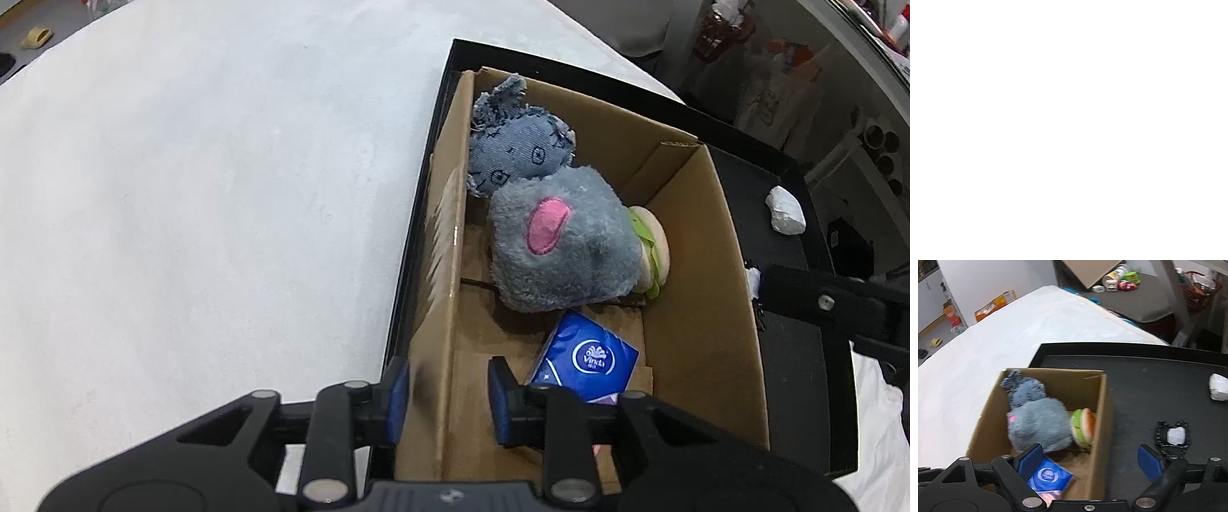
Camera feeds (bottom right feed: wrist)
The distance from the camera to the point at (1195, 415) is 10.9 inches.
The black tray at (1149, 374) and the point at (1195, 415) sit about 4.6 inches from each other.
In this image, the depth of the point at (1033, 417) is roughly 9.0 inches.
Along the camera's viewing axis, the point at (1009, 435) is 9.0 inches out.
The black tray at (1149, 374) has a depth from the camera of 13.7 inches.
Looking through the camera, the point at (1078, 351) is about 16.1 inches away.
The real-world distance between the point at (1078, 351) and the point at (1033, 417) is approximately 8.7 inches.
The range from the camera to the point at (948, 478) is 2.6 inches.
